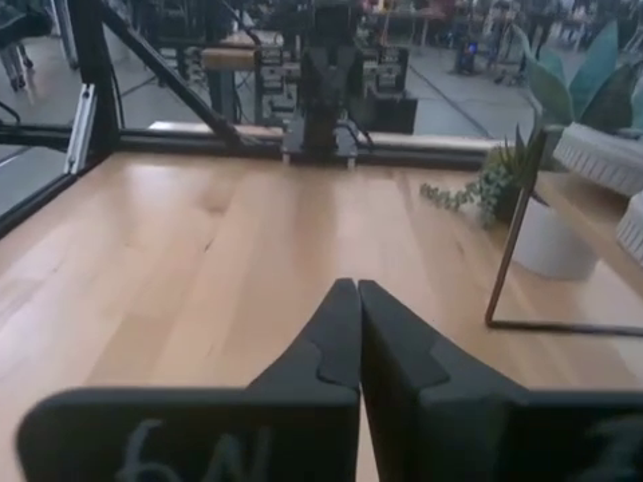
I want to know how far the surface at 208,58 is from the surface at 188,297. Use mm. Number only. 1654
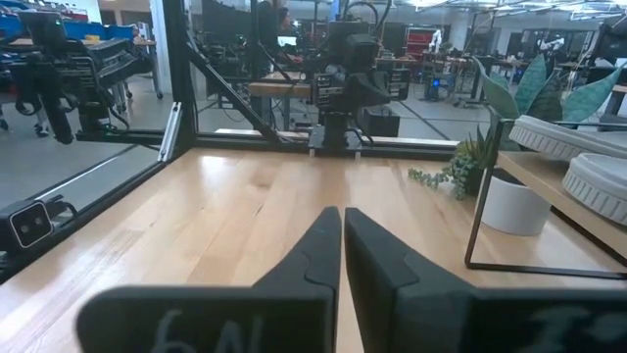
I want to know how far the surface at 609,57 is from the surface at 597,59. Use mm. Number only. 107
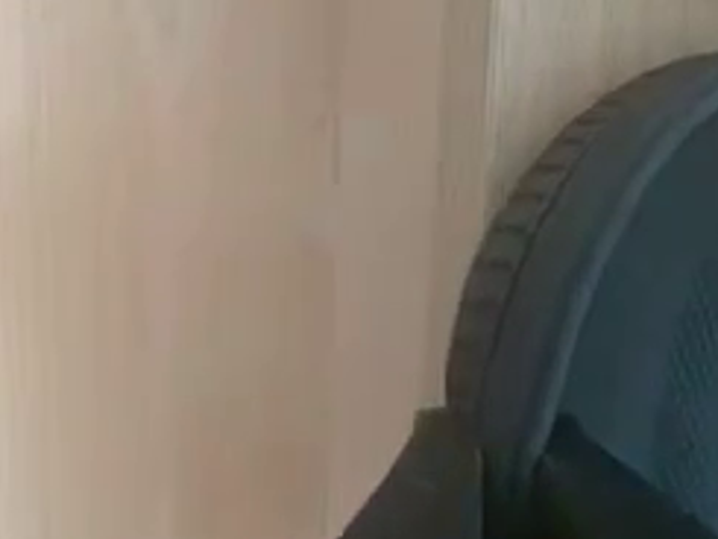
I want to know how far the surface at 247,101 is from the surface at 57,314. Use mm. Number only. 75
